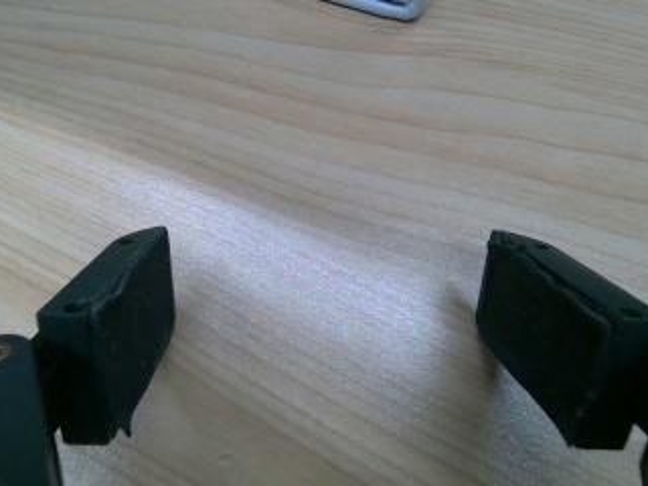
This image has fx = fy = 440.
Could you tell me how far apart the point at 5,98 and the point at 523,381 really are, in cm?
16.0 centimetres
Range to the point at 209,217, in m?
0.115 metres
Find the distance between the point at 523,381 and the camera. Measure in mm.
81 millimetres
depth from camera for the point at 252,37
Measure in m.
0.149 metres
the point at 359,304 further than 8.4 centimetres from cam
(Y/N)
Y
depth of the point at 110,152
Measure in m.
0.123 metres
